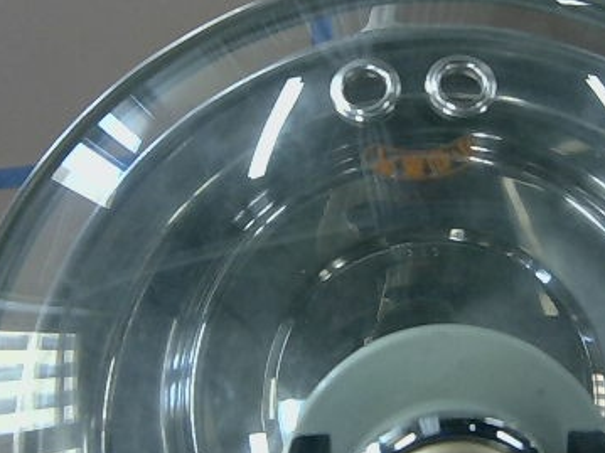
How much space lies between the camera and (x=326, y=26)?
201 millimetres

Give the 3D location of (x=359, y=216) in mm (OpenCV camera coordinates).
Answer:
(16, -3, 216)

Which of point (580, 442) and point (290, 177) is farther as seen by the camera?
point (290, 177)

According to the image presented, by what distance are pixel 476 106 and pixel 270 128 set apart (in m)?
0.06

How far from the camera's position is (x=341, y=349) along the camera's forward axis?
8.55 inches

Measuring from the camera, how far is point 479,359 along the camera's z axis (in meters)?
0.16

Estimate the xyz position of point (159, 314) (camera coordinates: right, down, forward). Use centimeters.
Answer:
(-3.8, 2.3, 21.4)

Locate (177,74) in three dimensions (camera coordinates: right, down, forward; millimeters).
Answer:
(-32, -39, 204)

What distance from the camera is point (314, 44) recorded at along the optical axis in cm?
20.3

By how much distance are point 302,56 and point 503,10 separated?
53 millimetres

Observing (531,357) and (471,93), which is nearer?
(531,357)

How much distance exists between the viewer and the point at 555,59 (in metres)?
0.19

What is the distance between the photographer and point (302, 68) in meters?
0.20

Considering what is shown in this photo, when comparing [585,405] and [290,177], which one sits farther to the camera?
[290,177]

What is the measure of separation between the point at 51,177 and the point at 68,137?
0.036 feet

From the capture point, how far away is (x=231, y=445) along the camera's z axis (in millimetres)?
218

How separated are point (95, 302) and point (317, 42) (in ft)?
0.29

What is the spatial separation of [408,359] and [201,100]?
0.298 ft

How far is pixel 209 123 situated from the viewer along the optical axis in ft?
0.68

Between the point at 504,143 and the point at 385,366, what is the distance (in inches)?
3.03

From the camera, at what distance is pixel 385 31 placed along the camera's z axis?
0.20m
